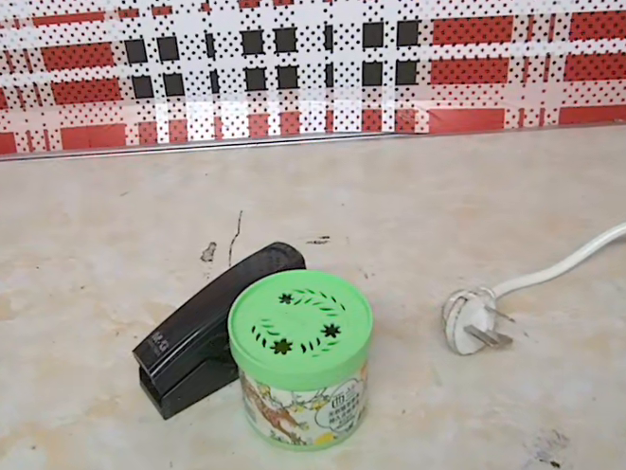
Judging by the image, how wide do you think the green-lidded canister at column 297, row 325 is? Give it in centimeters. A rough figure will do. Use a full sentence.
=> From the image, the width of the green-lidded canister at column 297, row 325 is estimated at 6 centimeters.
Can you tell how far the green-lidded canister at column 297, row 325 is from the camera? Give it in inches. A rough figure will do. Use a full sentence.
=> Looking through the camera, the green-lidded canister at column 297, row 325 is about 12 inches away.
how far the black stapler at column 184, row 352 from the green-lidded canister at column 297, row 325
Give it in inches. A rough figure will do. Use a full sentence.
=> The estimated distance from the green-lidded canister at column 297, row 325 to the black stapler at column 184, row 352 is 2 inches.
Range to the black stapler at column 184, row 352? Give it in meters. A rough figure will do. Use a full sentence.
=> Along the camera's viewing axis, the black stapler at column 184, row 352 is 0.31 meters out.
